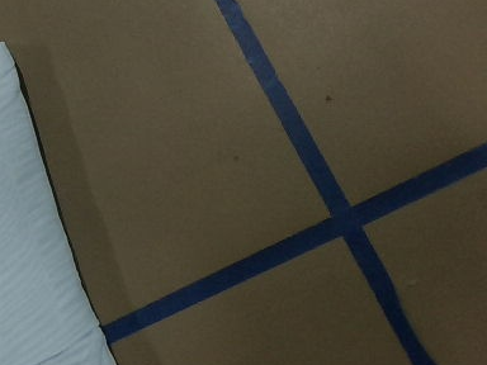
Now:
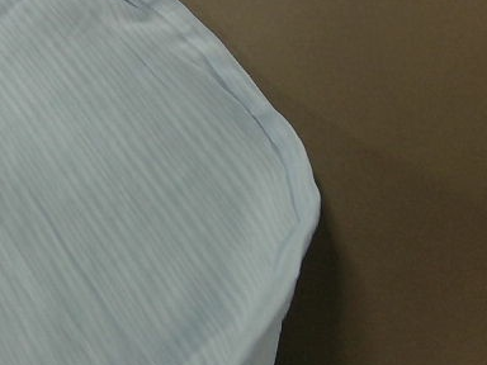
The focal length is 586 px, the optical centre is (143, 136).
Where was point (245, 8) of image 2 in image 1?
out of view
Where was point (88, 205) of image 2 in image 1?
out of view
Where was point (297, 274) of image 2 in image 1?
out of view
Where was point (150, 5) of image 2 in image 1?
out of view
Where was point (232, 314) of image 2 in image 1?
out of view
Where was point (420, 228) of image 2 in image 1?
out of view
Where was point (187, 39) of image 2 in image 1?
out of view
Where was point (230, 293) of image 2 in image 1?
out of view
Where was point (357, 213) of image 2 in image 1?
out of view
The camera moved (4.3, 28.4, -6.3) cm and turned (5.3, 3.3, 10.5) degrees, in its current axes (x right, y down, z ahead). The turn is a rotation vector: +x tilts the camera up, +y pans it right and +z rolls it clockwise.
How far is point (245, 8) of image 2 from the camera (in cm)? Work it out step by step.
Same point in image 1: out of view, so can't triangulate
Depth by eye ≈ 31.0 cm
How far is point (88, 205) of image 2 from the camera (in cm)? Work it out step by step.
Same point in image 1: out of view, so can't triangulate
Depth by eye ≈ 31.2 cm
